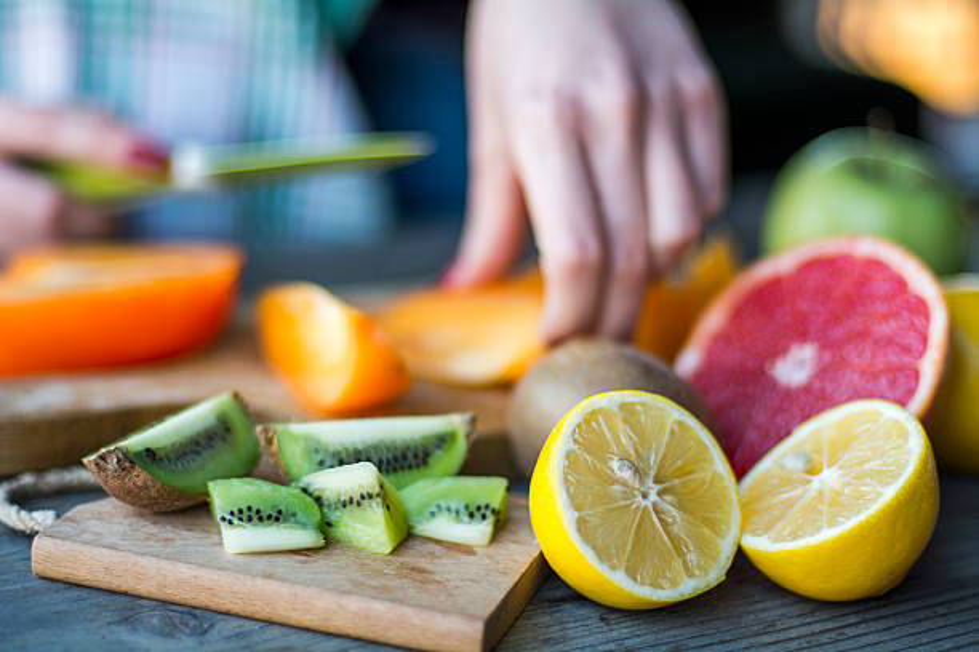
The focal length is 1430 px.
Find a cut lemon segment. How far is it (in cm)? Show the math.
Pixel: (634, 502)
Edge pixels: (576, 406), (691, 596)
Apparent size = √((691 − 576)² + (596 − 406)²) = 222 px
True size ≈ 6.0 cm
Distance = focal length × true size / apparent size = 1430 × 6.0 / 222 = 38.6 cm
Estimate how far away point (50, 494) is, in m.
0.450
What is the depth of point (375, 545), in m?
0.397
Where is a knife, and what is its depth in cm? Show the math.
Pixel: (234, 165)
Edge pixels: (26, 165), (432, 146)
Apparent size = √((432 − 26)² + (165 − 146)²) = 406 px
True size ≈ 17.5 cm
Distance = focal length × true size / apparent size = 1430 × 17.5 / 406 = 61.6 cm
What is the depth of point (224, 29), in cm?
81.9
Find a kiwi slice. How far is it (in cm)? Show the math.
Pixel: (373, 445)
Edge pixels: (264, 446), (466, 445)
Apparent size = √((466 − 264)² + (446 − 445)²) = 202 px
True size ≈ 6.2 cm
Distance = focal length × true size / apparent size = 1430 × 6.2 / 202 = 43.9 cm
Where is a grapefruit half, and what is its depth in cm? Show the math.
Pixel: (815, 339)
Edge pixels: (696, 387), (939, 288)
Apparent size = √((939 − 696)² + (387 − 288)²) = 262 px
True size ≈ 8.9 cm
Distance = focal length × true size / apparent size = 1430 × 8.9 / 262 = 48.6 cm
